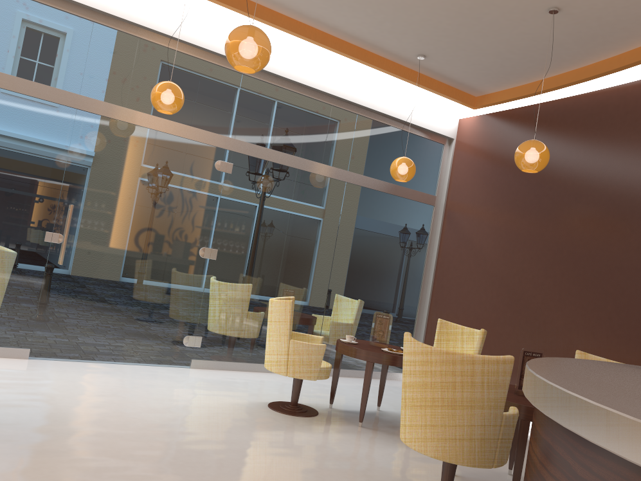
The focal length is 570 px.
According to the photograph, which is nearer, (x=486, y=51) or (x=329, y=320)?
(x=486, y=51)

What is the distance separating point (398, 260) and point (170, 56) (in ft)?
12.9

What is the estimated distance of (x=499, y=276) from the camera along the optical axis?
280 inches

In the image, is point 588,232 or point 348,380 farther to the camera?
point 348,380

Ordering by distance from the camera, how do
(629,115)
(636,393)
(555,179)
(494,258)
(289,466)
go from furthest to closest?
1. (494,258)
2. (555,179)
3. (629,115)
4. (289,466)
5. (636,393)

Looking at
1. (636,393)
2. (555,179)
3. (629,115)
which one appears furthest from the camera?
(555,179)

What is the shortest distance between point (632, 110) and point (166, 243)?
509cm

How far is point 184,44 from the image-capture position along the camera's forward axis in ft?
20.3

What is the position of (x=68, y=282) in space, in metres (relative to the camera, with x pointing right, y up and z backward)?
(-2.51, -0.42, -5.69)

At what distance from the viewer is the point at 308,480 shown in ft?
11.8

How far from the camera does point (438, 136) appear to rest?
26.6 feet

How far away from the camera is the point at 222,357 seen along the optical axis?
259 inches

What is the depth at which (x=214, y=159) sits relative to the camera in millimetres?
6424

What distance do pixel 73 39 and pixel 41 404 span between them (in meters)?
3.51

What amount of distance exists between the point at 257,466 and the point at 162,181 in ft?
11.4

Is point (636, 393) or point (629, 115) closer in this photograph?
point (636, 393)

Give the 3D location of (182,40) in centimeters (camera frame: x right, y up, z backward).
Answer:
(-147, 214, -609)

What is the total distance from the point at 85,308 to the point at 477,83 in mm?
5346

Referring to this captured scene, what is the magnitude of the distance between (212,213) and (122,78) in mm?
1685

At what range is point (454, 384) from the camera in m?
3.28

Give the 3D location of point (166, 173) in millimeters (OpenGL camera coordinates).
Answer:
(-1664, 725, -6148)

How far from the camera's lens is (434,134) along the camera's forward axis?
8080 millimetres

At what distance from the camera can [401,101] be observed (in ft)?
25.1
